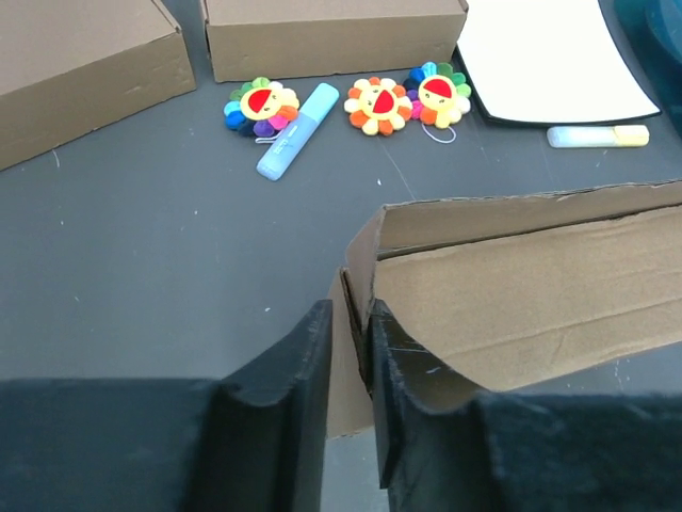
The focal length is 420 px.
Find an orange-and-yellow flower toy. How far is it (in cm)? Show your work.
Pixel: (377, 104)
Opposite edges: (344, 106), (411, 106)
Size in the image = 411 - 344 = 67 px
Actual size ≈ 6.8 cm
Depth = focal length · actual size / size in the image = 420 · 6.8 / 67 = 42.6 cm
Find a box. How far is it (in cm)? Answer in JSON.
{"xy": [266, 37], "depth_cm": 38.3}
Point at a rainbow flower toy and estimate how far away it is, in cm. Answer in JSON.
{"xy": [259, 111], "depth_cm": 38.6}
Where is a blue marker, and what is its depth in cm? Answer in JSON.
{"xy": [294, 136], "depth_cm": 38.4}
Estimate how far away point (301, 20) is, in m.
0.38
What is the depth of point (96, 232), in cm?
33.8
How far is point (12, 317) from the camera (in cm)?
30.4
